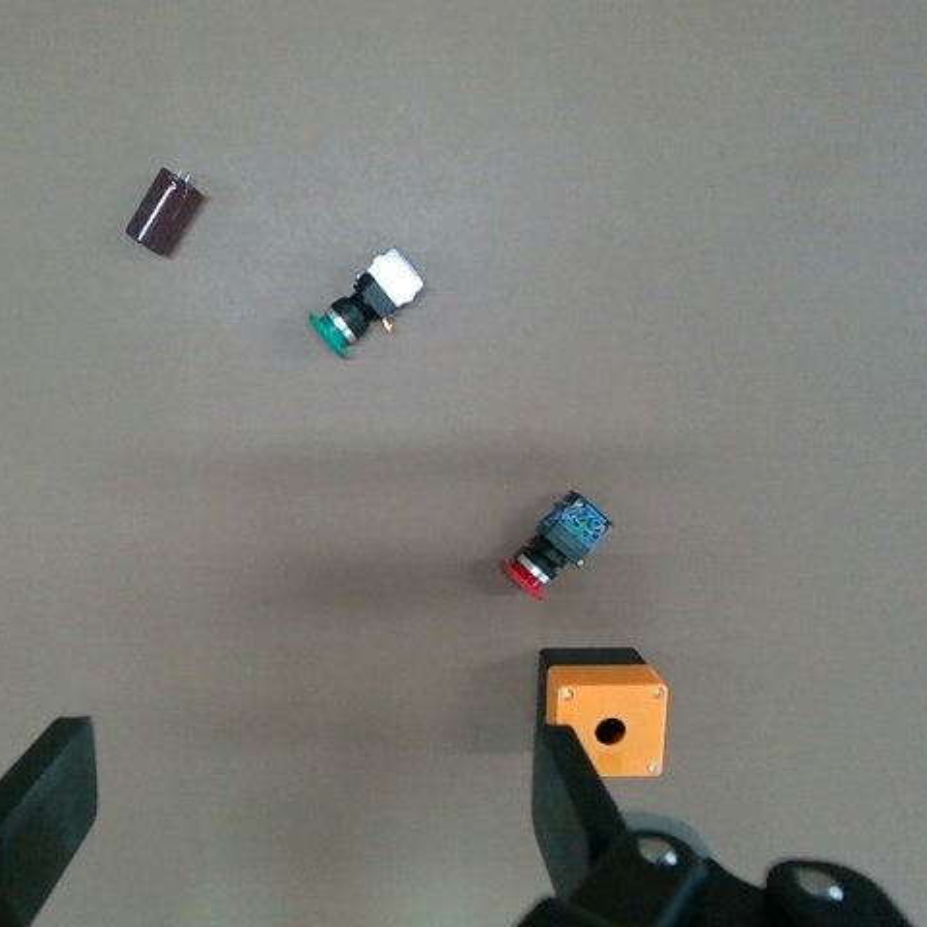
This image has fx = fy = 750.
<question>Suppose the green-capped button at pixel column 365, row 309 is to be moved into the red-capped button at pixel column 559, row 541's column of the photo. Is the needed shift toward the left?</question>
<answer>No.</answer>
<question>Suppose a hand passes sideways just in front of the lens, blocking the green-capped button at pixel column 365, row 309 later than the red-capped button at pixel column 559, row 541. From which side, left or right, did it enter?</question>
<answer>Right.</answer>
